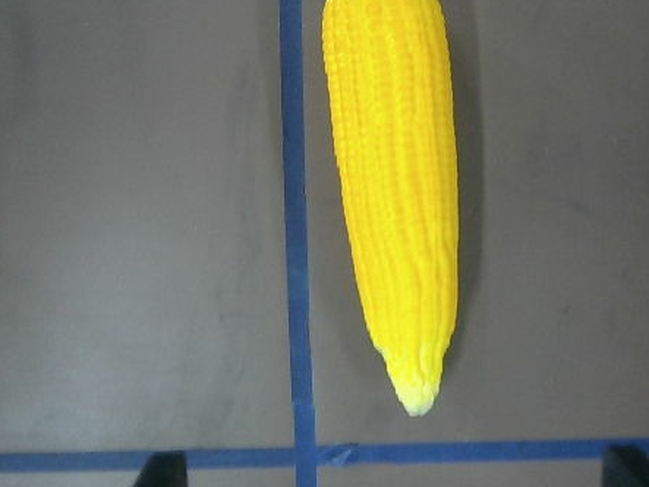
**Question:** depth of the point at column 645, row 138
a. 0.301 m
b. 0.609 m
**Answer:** a.

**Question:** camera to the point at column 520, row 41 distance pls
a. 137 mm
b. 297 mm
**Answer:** b.

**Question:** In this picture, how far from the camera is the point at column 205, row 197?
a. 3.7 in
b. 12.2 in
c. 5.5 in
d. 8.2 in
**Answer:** b.

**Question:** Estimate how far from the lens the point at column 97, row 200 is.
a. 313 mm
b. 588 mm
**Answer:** a.

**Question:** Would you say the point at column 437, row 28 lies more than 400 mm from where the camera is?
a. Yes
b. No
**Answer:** b.

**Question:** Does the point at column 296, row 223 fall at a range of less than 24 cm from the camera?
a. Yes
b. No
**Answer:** b.

